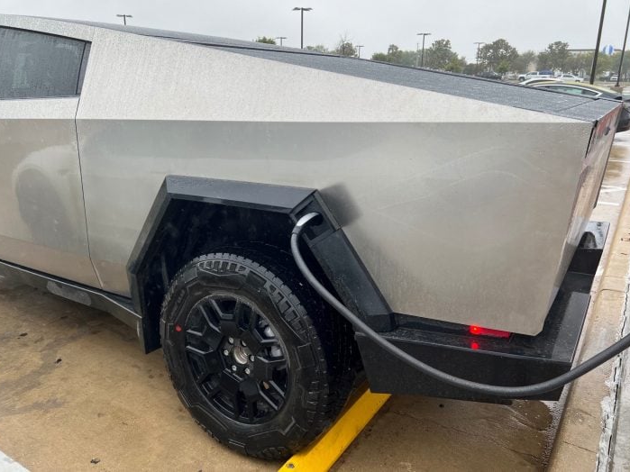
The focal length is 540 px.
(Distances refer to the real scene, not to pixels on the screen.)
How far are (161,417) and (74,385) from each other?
23.1 inches

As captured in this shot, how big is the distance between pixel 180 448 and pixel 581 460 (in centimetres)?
174

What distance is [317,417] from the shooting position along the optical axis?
80.5 inches

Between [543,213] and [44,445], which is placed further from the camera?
[44,445]

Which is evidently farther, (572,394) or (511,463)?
(572,394)

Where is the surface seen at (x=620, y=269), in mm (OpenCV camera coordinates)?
(2542, 281, 4456)

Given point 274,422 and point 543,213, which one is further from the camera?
point 274,422

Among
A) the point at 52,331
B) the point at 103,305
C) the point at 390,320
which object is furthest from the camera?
the point at 52,331

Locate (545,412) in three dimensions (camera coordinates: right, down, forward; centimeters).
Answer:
(118, 90, 274)

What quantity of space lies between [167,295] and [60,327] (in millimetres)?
1616

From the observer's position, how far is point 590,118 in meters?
1.62

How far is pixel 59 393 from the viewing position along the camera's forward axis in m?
2.80

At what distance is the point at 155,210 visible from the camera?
7.30 feet

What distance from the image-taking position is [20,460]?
2319mm

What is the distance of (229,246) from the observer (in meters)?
2.22

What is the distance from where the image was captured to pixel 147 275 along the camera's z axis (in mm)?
2449

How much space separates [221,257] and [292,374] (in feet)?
1.72

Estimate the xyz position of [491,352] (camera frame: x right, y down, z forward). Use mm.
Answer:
(565, 373, 1719)

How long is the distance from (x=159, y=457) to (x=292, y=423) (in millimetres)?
696

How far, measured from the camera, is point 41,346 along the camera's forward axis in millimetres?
3259

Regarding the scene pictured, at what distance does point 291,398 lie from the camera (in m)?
2.05

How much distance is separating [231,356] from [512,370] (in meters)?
1.10

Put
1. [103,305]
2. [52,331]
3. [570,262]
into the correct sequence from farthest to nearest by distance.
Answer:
[52,331] > [103,305] > [570,262]
